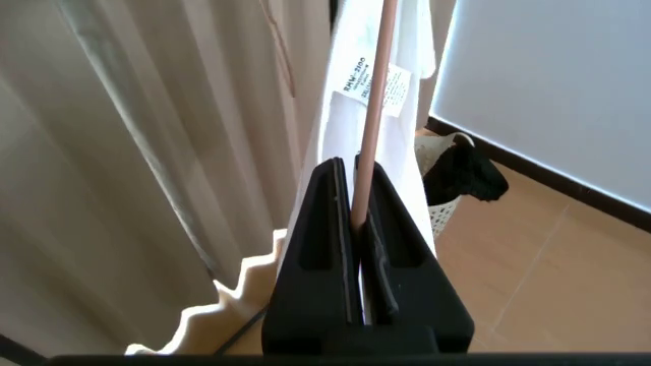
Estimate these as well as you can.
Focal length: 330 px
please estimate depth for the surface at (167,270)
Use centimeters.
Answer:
106.3
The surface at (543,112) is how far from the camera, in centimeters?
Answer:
147.4
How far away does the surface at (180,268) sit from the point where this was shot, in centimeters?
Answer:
109.1
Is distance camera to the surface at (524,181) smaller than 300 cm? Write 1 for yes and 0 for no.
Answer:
1
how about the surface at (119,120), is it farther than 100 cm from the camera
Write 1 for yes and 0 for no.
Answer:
0
